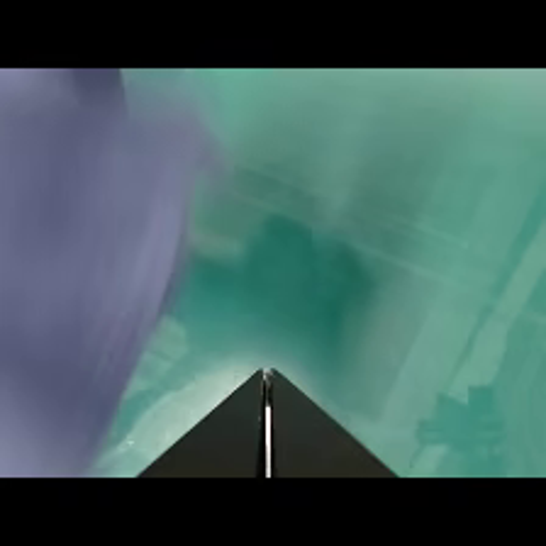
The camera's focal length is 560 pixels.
The distance between the lens and the spot at x=205, y=447 is 11.5 cm.
Straight-line distance, the spot at x=213, y=444 to the spot at x=283, y=398: 3.4 cm.
The range from the camera to the spot at x=303, y=422 is 12.9 cm.
